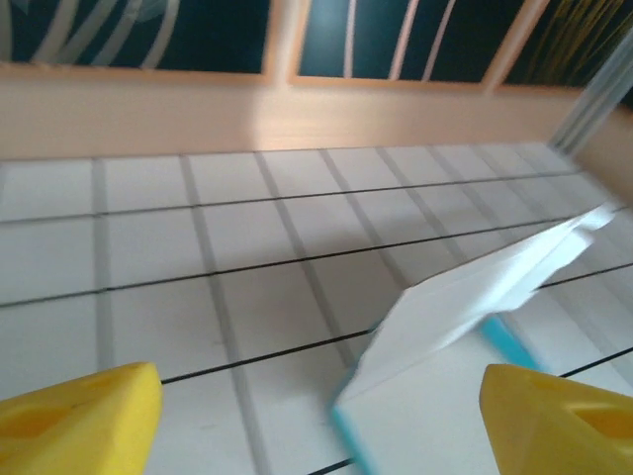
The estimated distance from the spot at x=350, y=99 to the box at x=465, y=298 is 0.36 metres.
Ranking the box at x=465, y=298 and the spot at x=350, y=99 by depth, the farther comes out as the spot at x=350, y=99.
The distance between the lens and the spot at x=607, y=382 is 0.40 metres.
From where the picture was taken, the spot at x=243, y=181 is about 0.50 metres away.
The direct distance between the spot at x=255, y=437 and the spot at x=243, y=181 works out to 0.31 metres.
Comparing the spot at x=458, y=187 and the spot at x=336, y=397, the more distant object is the spot at x=458, y=187.
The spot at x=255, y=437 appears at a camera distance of 0.30 metres.
